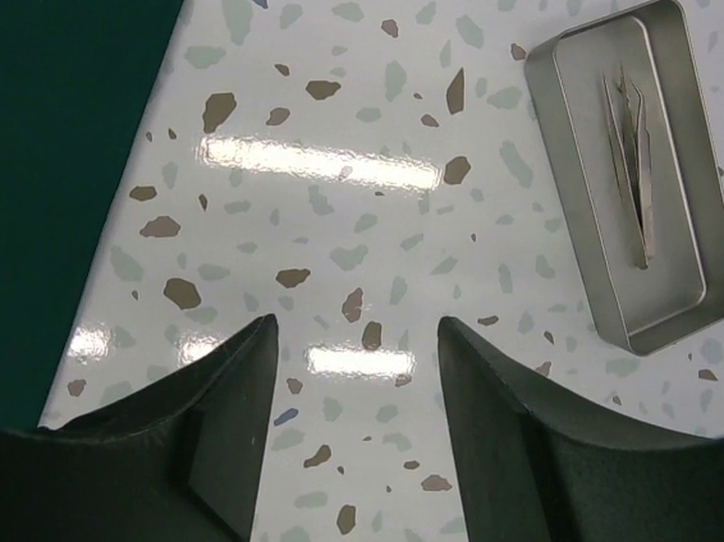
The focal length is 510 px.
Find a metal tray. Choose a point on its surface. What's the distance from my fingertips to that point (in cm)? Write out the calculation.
Where the fingertips would meet: at (357, 329), depth ≈ 14.9 cm
Metal tray: at (688, 289), depth ≈ 34.3 cm
Forward = object depth - fingertip depth = 34.3 - 14.9 = 19.4 cm
Right of the fingertips ≈ 22.6 cm
Down from the fingertips ≈ -0.4 cm
Total distance = √(forward² + right² + down²) = √(19.4² + 22.6² + (-0.4)²) = 29.8 cm
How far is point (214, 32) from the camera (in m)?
0.27
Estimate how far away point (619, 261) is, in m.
0.33
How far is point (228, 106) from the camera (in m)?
0.27
